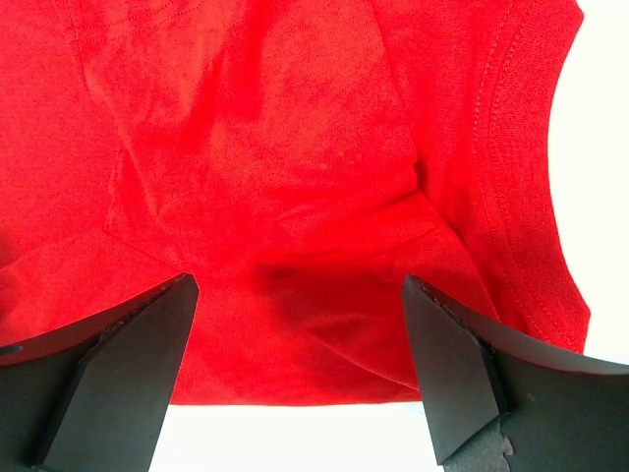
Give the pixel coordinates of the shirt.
(295, 177)
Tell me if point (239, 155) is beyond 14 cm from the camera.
Yes
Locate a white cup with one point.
Not in view
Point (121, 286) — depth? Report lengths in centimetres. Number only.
24.4
